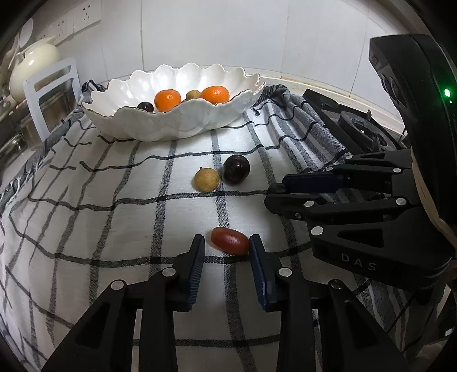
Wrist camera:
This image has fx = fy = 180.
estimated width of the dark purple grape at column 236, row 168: 26 mm
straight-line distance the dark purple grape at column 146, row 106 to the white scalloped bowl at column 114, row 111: 64 mm
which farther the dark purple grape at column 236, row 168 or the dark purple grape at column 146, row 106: The dark purple grape at column 146, row 106
